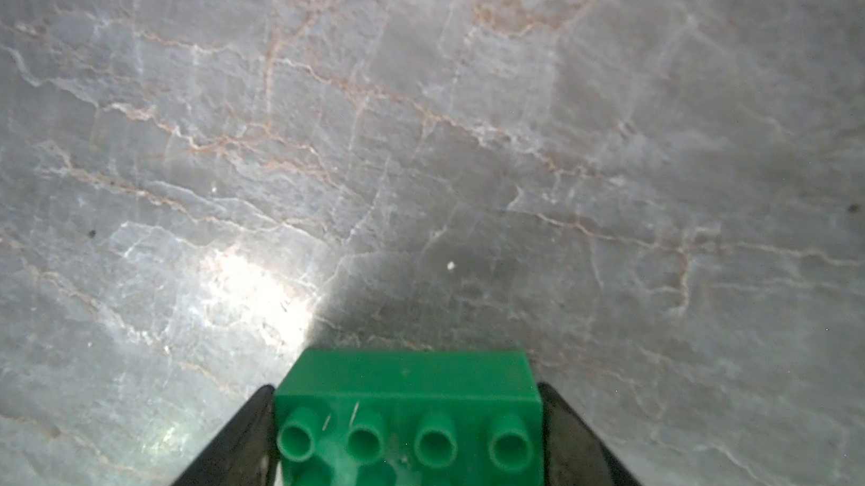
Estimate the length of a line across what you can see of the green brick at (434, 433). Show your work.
Real span ≈ 6.1 cm
Edge pixels: (278, 433), (541, 433)
Apparent span = 541 − 278 = 263 px
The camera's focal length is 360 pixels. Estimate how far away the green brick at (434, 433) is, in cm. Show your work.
Depth = focal length × real span ÷ apparent span = 360 × 6.1 ÷ 263 = 8.3 cm
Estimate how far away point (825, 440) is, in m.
0.090
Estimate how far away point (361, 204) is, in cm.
9.8
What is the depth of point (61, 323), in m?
0.115
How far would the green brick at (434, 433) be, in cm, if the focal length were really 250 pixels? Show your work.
Depth = focal length × real span ÷ apparent span = 250 × 6.1 ÷ 263 = 5.8 cm
